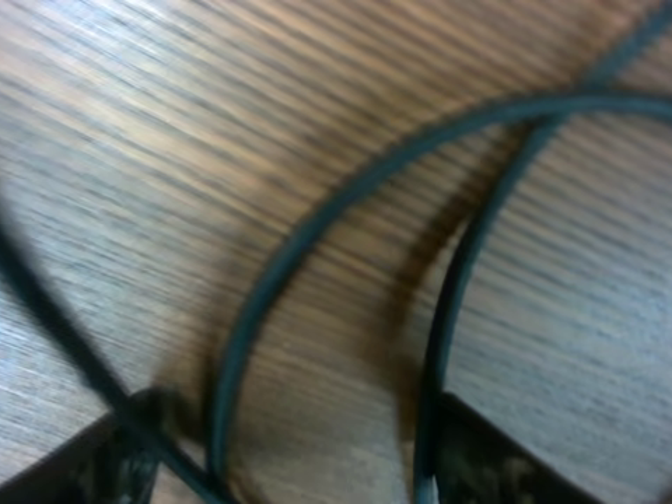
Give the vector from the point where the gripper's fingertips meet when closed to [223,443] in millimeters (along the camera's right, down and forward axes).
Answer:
(-17, 8, 3)

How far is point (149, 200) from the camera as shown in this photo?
0.271ft

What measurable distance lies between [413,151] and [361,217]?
0.049ft

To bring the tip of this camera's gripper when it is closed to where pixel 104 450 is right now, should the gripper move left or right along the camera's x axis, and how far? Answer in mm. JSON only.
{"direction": "left", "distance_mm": 27}

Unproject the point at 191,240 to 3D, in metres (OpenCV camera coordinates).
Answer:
(-0.028, -0.002, 0.085)

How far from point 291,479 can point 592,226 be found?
0.083m

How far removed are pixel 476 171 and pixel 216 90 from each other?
1.93 inches

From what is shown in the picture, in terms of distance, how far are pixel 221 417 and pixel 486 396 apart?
0.186 feet

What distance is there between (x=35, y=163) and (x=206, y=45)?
3.8cm

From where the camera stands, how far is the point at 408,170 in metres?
0.084

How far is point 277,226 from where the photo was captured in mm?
85

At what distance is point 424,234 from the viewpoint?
8.8 centimetres

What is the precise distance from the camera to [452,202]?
8.6 cm

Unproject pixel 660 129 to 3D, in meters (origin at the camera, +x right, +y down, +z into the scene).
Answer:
(0.058, -0.022, 0.085)

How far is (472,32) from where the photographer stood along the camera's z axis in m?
0.078

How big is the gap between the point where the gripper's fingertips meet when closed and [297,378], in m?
0.007

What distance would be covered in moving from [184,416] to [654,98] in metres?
0.109

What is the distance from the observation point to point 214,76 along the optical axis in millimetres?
77

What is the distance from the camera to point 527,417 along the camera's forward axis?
101 mm

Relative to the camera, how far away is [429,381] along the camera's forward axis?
3.78 inches

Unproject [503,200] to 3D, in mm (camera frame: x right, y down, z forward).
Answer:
(31, -9, 86)
